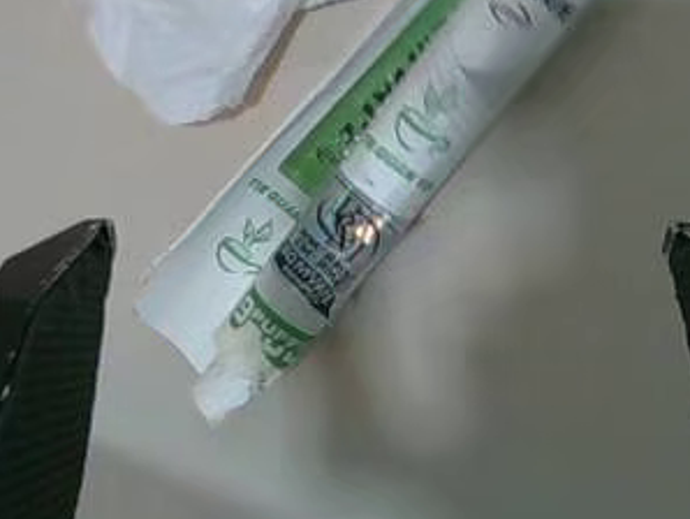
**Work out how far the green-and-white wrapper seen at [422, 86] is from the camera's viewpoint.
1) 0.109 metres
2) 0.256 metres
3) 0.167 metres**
3)

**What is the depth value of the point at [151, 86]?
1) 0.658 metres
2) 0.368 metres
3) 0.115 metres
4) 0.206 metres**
4)

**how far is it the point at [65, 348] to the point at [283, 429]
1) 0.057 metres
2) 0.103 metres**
2)

